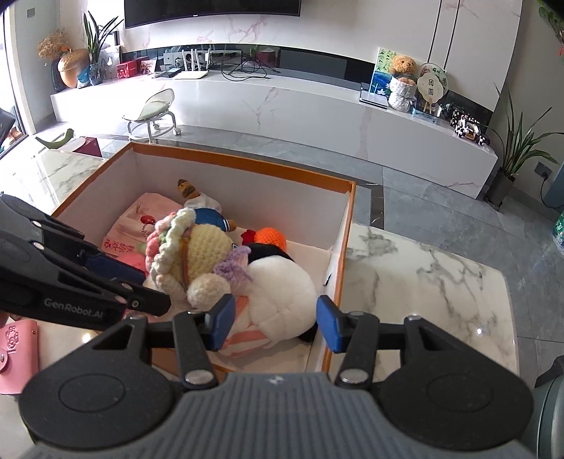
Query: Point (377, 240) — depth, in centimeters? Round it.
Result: About 37 cm
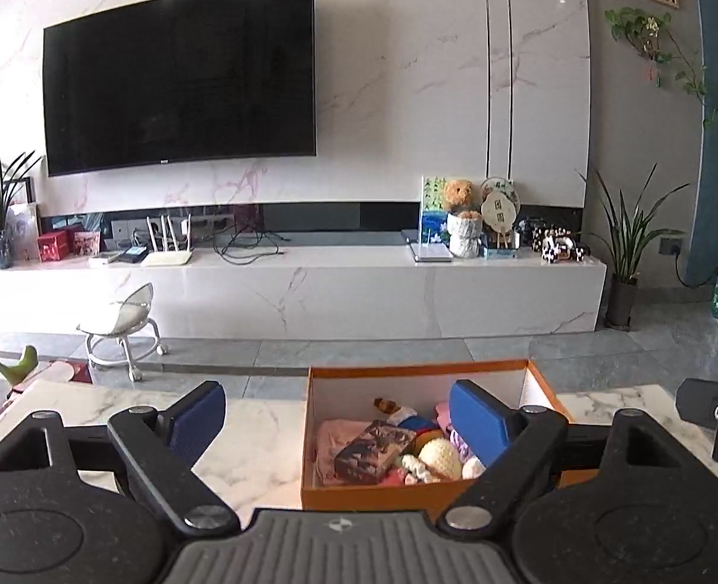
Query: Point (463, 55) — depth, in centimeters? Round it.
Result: About 156 cm
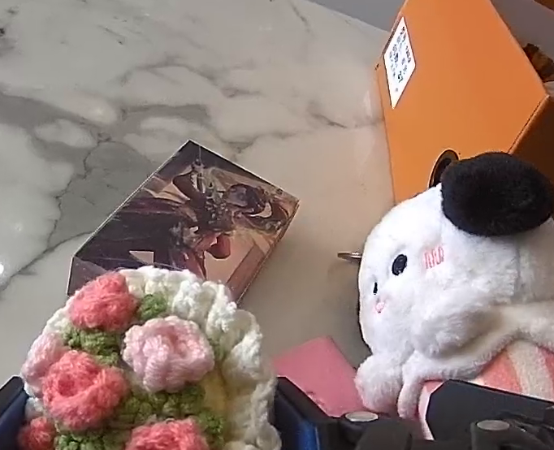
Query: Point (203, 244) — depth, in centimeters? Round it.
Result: About 22 cm
